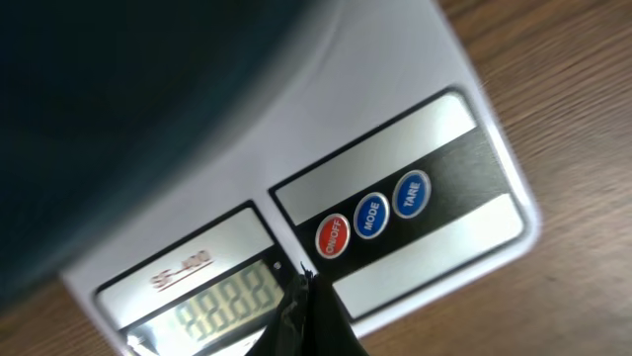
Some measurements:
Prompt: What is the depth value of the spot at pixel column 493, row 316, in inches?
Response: About 4.8 in.

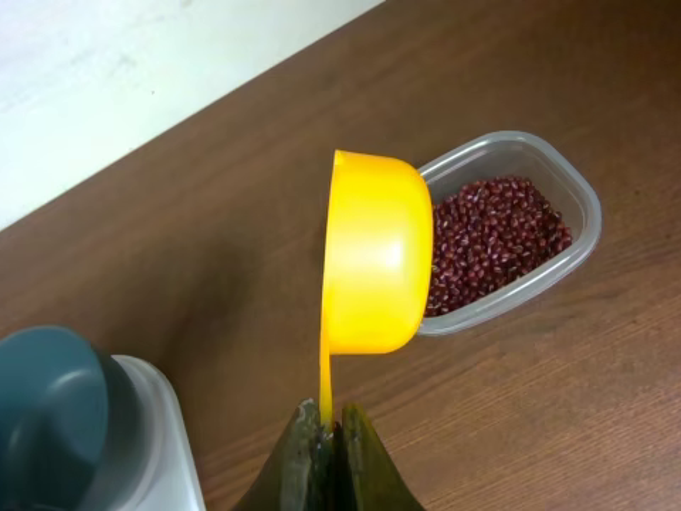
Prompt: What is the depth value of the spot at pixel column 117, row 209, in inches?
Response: About 21.3 in.

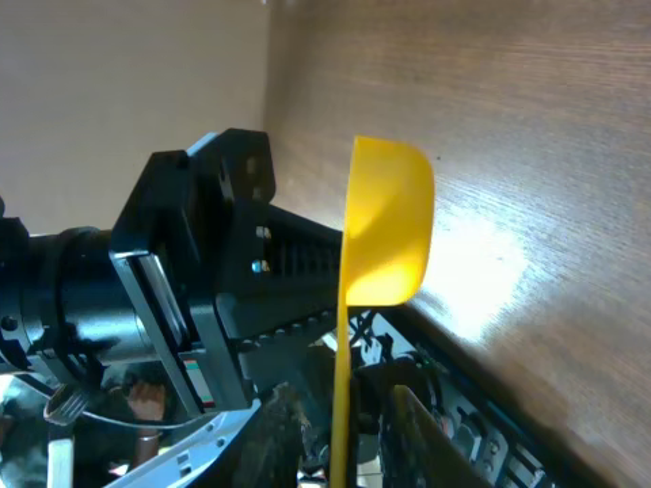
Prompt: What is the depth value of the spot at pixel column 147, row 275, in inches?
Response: About 5.8 in.

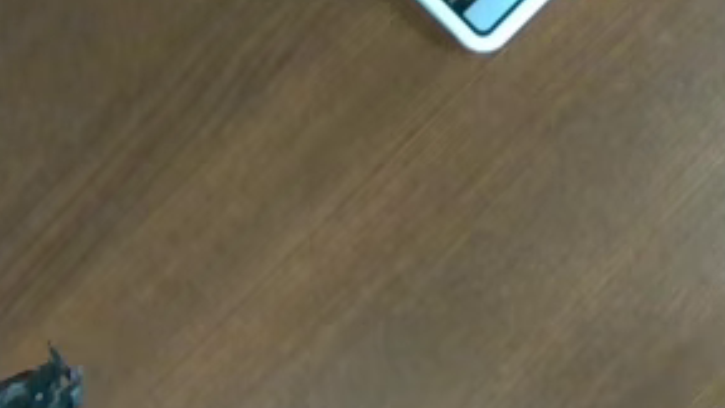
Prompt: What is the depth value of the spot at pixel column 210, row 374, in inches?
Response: About 14.7 in.

